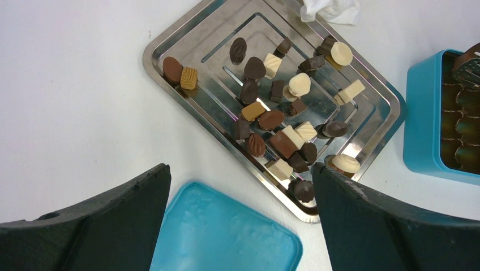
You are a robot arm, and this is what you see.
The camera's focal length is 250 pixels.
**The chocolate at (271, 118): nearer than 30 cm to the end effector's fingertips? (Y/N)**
Y

